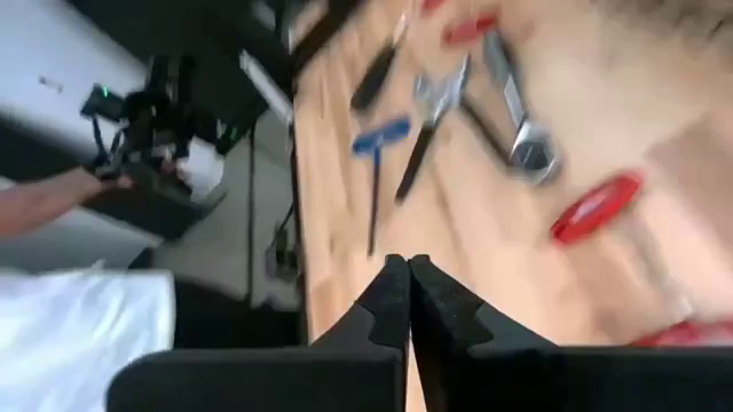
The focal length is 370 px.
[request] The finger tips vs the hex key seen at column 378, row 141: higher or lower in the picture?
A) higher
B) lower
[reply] B)
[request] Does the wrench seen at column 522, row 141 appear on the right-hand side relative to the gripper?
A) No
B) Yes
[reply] B)
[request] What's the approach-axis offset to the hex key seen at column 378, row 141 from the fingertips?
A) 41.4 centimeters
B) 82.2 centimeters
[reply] A)
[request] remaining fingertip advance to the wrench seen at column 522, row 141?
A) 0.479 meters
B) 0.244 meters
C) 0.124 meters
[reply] B)
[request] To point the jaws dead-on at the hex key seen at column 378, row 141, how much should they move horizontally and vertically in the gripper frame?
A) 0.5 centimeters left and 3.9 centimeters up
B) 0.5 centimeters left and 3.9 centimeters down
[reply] B)
